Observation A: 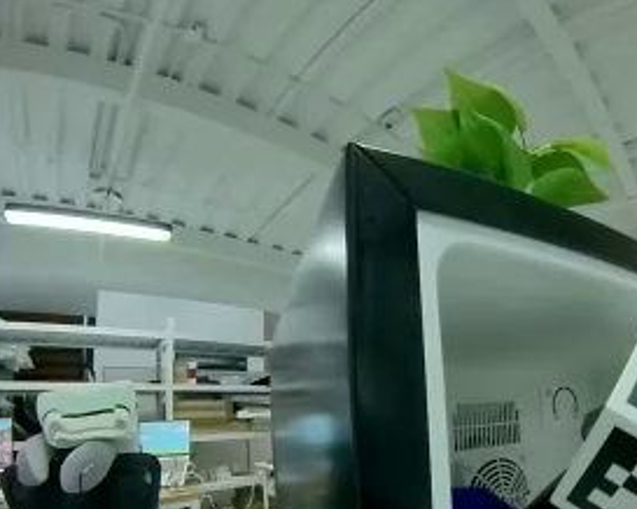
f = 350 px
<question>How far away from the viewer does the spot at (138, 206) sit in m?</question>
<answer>Around 3.25 meters.</answer>
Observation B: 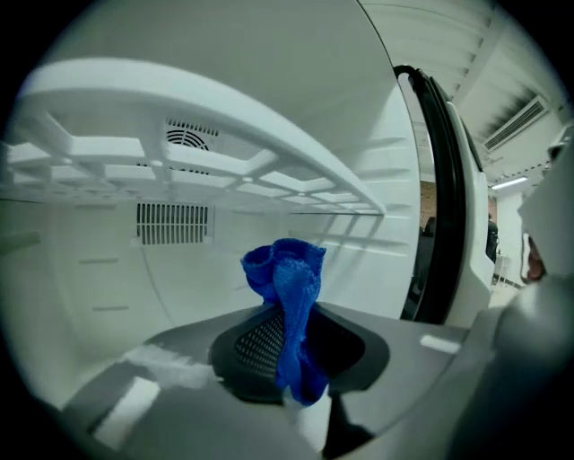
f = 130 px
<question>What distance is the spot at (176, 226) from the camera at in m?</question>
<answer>Around 0.14 meters.</answer>
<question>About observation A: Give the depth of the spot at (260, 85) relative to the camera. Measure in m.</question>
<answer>Around 2.16 meters.</answer>
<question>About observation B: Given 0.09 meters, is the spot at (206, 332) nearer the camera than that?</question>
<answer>Yes.</answer>
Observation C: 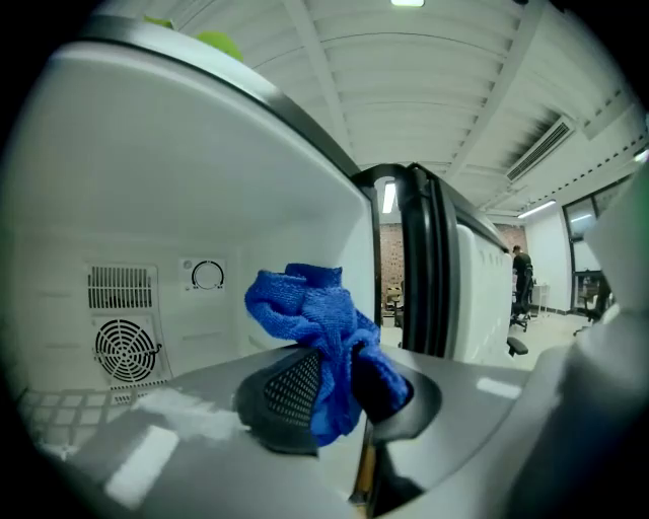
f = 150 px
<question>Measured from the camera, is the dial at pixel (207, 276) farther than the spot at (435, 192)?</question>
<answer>Yes.</answer>
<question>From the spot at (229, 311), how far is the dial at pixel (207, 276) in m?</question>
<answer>Around 0.06 meters.</answer>
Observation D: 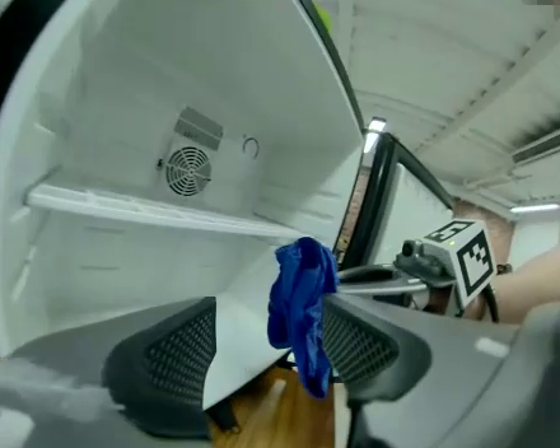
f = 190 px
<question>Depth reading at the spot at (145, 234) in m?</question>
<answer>Around 0.27 meters.</answer>
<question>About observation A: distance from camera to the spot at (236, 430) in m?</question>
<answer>Around 2.89 meters.</answer>
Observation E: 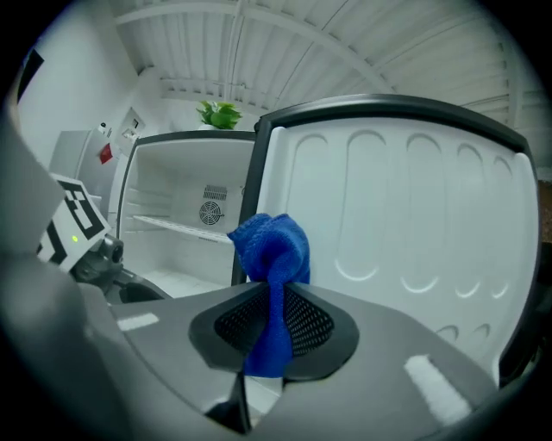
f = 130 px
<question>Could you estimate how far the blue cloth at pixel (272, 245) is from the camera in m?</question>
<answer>Around 0.10 meters.</answer>
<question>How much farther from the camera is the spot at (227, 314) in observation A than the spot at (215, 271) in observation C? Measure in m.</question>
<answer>3.85 meters.</answer>
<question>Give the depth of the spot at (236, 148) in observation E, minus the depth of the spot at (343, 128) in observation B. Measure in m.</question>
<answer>0.08 meters.</answer>
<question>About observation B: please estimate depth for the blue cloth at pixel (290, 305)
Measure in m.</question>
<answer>Around 0.10 meters.</answer>
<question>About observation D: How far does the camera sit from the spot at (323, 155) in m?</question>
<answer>Around 0.35 meters.</answer>
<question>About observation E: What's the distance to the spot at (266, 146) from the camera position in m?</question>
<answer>Around 0.15 meters.</answer>
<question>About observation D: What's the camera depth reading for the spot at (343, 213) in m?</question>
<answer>Around 0.33 meters.</answer>
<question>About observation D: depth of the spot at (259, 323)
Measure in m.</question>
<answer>Around 0.38 meters.</answer>
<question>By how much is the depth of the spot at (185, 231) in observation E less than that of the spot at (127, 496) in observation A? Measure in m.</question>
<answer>0.78 meters.</answer>
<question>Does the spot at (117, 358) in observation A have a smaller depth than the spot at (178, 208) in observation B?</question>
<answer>No.</answer>
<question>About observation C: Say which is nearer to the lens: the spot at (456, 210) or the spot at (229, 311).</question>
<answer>The spot at (456, 210).</answer>
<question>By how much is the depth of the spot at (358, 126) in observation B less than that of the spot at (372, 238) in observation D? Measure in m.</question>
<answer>0.18 meters.</answer>
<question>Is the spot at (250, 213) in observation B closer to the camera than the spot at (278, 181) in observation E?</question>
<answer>No.</answer>
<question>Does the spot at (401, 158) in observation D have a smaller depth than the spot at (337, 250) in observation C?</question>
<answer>No.</answer>
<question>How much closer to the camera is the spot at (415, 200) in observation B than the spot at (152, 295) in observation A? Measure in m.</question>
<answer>3.75 meters.</answer>
